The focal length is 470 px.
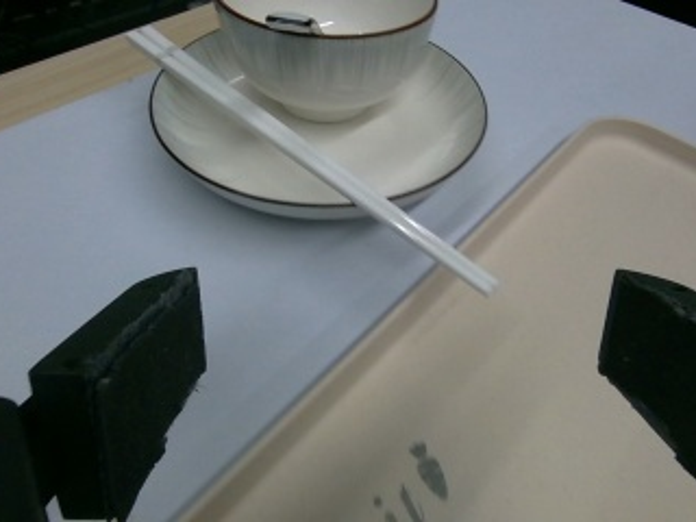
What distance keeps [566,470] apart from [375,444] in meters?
0.071

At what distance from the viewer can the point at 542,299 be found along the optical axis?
21.7 centimetres

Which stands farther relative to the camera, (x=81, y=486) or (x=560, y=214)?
(x=560, y=214)

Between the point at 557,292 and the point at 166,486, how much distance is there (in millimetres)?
183

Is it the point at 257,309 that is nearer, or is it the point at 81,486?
the point at 81,486

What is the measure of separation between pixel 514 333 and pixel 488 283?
0.092 ft

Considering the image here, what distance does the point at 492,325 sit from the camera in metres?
0.208

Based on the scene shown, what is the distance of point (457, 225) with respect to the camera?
0.811 feet

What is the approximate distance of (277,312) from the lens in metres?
0.210

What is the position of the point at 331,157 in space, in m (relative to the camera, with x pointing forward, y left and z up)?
(0.268, 0.009, 0.058)

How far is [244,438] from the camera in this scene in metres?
0.176

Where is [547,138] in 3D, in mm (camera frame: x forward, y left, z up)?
(296, -127, 78)

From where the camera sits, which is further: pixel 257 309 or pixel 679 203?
pixel 679 203

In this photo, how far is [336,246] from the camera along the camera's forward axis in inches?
9.22

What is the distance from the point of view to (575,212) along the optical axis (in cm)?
25.3

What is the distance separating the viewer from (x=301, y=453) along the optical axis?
0.563 feet

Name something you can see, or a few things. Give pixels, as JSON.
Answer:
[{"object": "spoon", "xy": [290, 20]}]

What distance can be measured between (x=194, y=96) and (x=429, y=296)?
178 millimetres
